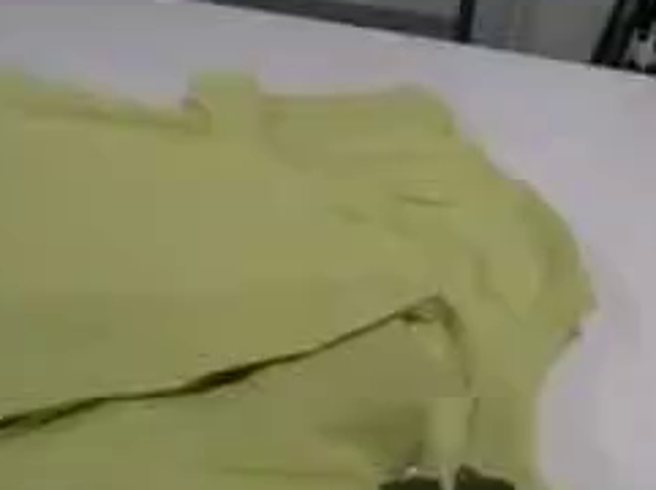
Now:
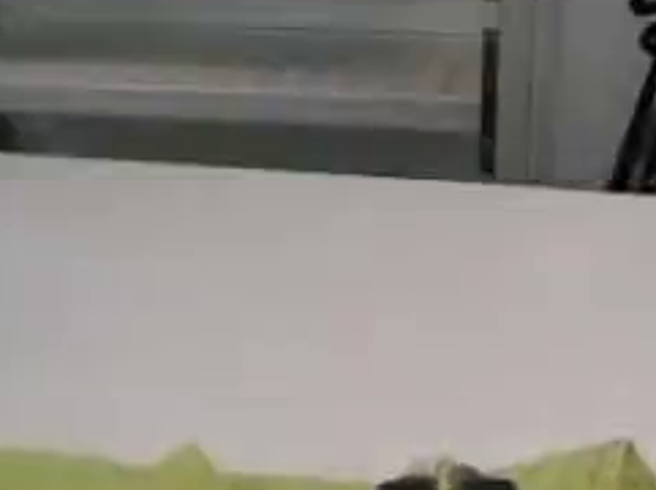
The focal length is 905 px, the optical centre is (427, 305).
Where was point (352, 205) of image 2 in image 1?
[336, 47]
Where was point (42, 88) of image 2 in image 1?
out of view
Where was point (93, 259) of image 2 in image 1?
[103, 63]
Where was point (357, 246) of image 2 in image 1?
[338, 77]
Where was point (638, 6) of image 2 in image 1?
out of view
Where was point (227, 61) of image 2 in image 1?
out of view
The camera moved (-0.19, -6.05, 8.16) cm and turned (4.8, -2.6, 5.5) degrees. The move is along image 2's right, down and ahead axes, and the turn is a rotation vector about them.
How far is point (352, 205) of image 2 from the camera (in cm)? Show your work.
In image 1: (336, 47)
Lens distortion: small
With the camera's turn undone = (336, 47) rotated by (-4.8, 2.6, -5.5) degrees = (359, 136)
Shift in y = 136 - 205 = -69 px
Pixels from centre = 136 - 305 = -169 px
Depth = (focal length × move down - pixels from centre × move ahead) / shift = (905 × (-6.05) - (-169) × 8.16) / (-69) = (-5475.25 - (-1379.04)) / (-69) = -4096.21 / (-69) = 59.4 cm
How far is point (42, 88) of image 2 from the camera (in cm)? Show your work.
In image 1: out of view, so can't triangulate
Depth by eye ≈ 115.3 cm
